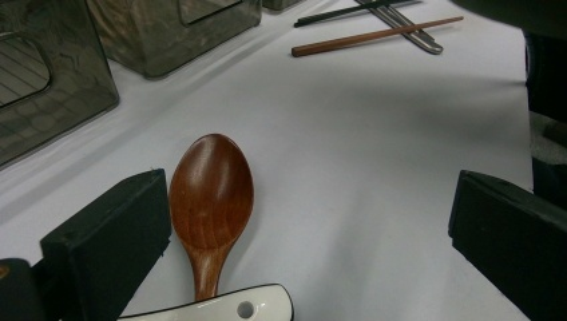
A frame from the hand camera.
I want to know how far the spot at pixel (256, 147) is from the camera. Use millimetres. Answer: 189 millimetres
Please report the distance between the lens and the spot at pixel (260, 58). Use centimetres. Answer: 26.2 centimetres
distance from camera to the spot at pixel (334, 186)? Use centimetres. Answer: 17.7 centimetres
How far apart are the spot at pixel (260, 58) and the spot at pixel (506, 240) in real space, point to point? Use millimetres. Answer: 236 millimetres
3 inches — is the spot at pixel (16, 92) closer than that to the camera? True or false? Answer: false
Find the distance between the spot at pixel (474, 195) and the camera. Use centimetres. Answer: 7.5 centimetres
